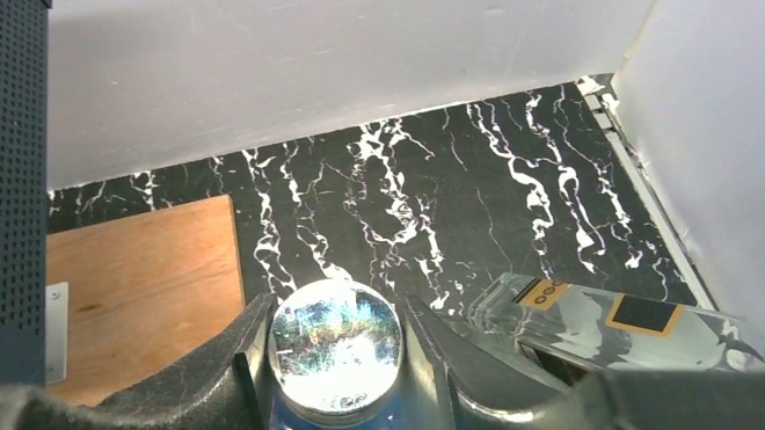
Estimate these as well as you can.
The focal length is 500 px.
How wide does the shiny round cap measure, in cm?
approximately 3.0 cm

